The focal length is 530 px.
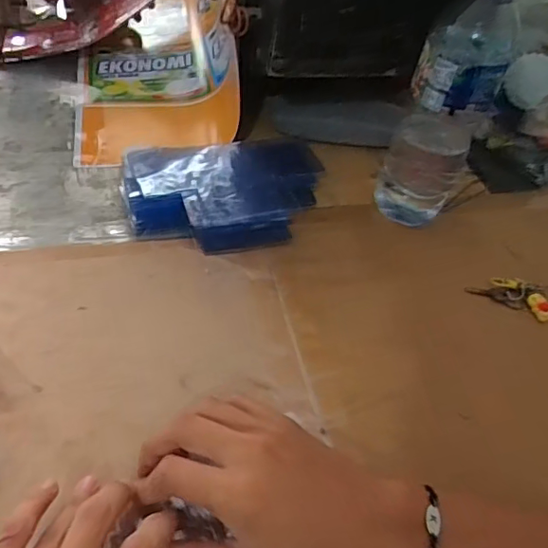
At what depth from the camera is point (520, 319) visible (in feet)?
1.456

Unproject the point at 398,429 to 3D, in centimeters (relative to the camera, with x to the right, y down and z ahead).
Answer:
(8.2, 10.2, 36.1)

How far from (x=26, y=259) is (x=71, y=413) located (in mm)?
148

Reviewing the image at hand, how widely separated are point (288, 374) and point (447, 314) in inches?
5.82

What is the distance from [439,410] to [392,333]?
6.7 cm

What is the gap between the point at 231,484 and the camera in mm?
265

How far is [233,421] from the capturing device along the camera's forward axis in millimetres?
296

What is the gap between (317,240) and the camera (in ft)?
1.603

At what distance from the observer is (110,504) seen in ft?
0.833

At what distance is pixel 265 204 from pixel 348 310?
0.363ft

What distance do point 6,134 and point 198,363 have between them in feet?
1.146

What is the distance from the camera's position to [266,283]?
1.430 feet

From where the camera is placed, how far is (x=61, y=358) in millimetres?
366

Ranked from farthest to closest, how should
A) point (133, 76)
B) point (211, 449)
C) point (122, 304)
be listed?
point (133, 76)
point (122, 304)
point (211, 449)

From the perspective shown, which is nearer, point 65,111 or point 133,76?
point 65,111

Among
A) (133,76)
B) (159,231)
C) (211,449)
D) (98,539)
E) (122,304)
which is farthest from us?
(133,76)

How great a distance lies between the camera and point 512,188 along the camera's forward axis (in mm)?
607

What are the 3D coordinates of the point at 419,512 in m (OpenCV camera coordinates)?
(0.077, 0.127, 0.293)

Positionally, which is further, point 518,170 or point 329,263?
point 518,170

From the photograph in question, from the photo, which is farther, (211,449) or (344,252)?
(344,252)

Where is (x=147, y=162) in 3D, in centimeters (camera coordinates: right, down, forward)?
(-11.4, -10.0, 47.0)

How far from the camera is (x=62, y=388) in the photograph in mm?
350

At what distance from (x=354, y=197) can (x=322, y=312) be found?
0.171m
